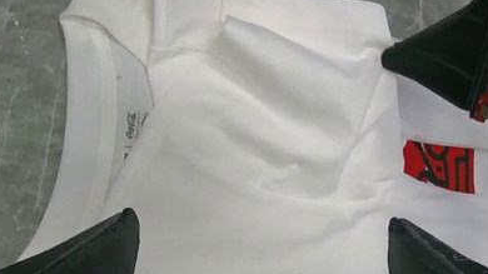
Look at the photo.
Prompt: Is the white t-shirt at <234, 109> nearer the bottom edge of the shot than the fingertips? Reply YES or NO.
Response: NO.

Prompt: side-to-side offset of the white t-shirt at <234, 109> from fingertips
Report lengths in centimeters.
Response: Looks like 3.0 cm left.

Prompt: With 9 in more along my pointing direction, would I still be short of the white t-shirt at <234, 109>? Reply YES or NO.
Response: NO

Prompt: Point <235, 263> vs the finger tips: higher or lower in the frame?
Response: In the frame, point <235, 263> appears lower than the finger tips.

